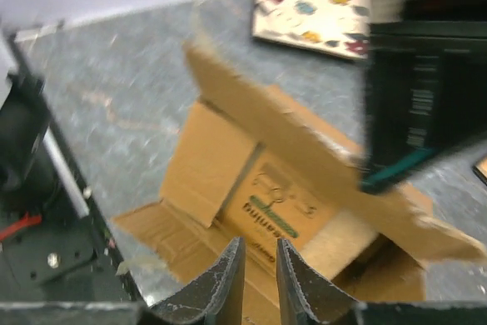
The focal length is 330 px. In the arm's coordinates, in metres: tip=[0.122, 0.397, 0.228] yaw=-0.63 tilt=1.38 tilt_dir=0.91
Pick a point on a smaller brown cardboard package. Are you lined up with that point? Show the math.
Smaller brown cardboard package: at (260, 171)
Where the gripper would land if lowered vertically: (227, 322)
Offset right in the image ≈ 0.010 m
Offset up in the image ≈ 0.088 m
Image right, in the arm's axes = (cos(yaw), sin(yaw)) = (cos(-0.63), sin(-0.63)) = (0.808, -0.589)
Image up, in the arm's axes = (-sin(yaw), cos(yaw)) = (0.589, 0.808)
Move = offset right × image right + offset up × image up = 0.010 × (0.808, -0.589) + 0.088 × (0.589, 0.808) = (0.060, 0.065) m
Target = tip + move = (0.122, 0.397) + (0.060, 0.065) = (0.182, 0.462) m
Length of the move = √(0.060² + 0.065²) = 0.088 m
Lined up (within 0.02 m)? 0.088 ≥ 0.02, so no
